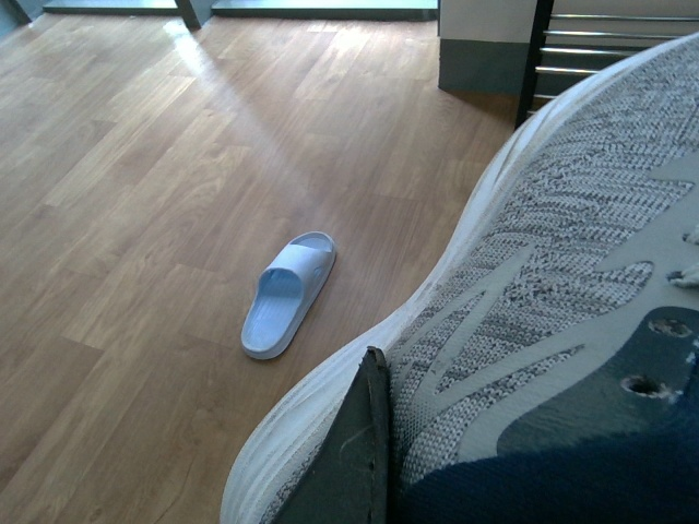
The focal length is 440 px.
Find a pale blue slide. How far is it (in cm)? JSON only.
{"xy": [292, 281], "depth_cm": 67.6}
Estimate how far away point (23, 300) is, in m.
0.802
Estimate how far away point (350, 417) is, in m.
0.074
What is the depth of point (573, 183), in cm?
11.3
